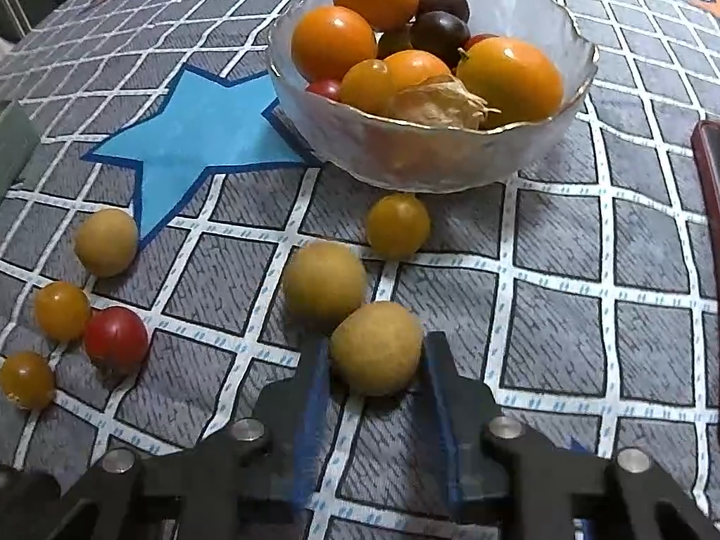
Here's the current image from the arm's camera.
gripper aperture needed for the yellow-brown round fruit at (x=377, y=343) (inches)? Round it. 1 inch.
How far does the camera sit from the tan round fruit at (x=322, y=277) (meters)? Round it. 0.12 meters.
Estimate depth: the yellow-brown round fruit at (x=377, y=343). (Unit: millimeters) 109 millimeters.
